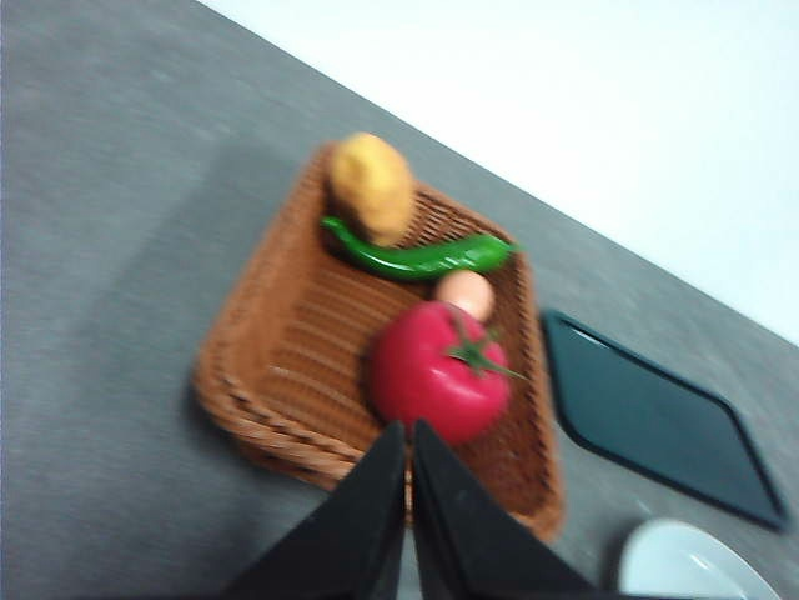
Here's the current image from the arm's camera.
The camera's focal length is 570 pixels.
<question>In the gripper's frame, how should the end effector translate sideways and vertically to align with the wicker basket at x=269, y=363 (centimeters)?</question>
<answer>8 cm left, 8 cm down</answer>
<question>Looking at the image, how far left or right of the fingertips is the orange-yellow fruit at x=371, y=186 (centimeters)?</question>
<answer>3 cm left</answer>
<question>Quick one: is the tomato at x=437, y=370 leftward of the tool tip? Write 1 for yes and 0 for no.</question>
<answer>0</answer>
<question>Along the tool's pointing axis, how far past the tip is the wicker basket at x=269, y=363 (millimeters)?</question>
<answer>188 mm</answer>
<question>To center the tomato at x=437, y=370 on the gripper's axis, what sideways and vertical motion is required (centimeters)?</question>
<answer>1 cm right, 7 cm down</answer>
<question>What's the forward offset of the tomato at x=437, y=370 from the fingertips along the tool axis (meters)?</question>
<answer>0.16 m</answer>
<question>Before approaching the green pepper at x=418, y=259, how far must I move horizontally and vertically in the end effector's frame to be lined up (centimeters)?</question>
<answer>1 cm right, 5 cm down</answer>
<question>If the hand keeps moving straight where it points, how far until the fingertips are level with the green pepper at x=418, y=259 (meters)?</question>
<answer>0.32 m</answer>
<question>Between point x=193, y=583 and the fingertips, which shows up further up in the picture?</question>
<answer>the fingertips</answer>
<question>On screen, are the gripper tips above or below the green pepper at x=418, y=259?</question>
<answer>below</answer>
